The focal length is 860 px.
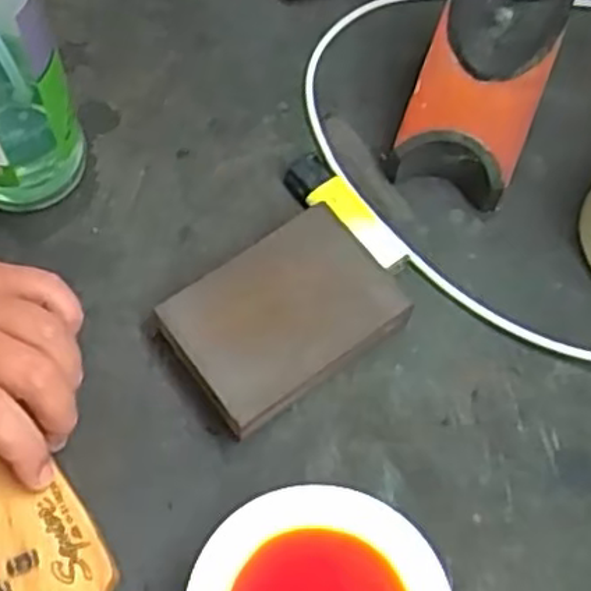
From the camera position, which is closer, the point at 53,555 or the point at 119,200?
the point at 53,555

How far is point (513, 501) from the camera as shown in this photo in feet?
1.26

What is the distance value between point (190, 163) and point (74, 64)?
91mm

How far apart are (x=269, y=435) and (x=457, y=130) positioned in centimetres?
17.5

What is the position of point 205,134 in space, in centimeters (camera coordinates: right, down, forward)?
(-4.9, -8.7, 46.1)

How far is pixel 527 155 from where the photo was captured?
462mm

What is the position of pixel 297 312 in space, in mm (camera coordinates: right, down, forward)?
(1, 8, 394)

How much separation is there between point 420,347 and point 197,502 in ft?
0.42

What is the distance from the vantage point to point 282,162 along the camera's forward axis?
45.1 cm

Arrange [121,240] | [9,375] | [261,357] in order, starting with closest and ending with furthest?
[9,375] < [261,357] < [121,240]

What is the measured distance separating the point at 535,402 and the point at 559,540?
6.3 cm

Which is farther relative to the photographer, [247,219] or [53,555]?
[247,219]

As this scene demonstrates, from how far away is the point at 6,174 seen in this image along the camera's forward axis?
16.09 inches

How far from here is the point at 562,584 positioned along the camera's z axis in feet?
1.23

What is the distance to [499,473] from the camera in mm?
389

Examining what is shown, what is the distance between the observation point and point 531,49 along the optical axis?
0.42 m

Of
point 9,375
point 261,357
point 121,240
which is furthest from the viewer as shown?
point 121,240

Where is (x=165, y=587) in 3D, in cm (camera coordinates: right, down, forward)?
(-5.5, 12.4, 36.4)

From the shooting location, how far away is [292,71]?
478 millimetres

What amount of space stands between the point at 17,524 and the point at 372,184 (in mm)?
238

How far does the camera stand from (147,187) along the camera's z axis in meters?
0.45

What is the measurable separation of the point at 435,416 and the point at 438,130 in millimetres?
140

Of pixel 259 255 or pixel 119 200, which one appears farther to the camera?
pixel 119 200
